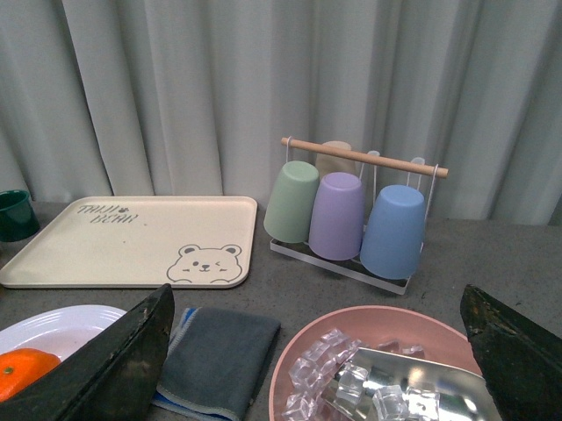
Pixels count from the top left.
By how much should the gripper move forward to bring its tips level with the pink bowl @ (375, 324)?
0.173 metres.
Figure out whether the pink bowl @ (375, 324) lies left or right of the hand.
Right.
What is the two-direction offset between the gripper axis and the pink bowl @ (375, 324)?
Right by 0.086 metres, down by 0.202 metres.
